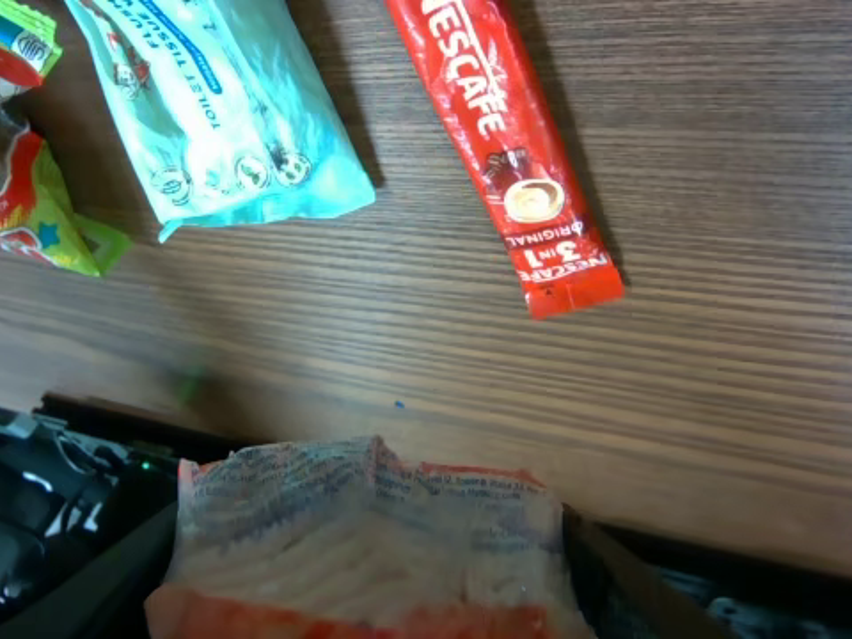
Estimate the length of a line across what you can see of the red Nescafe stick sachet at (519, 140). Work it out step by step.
Real size ≈ 2.7 cm
Opposite edges: (466, 165), (553, 125)
Size in the image = √((553 - 466)² + (165 - 125)²) = 96 px
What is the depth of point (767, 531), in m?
0.300
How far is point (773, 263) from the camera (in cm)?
17.9
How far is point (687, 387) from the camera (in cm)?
23.5
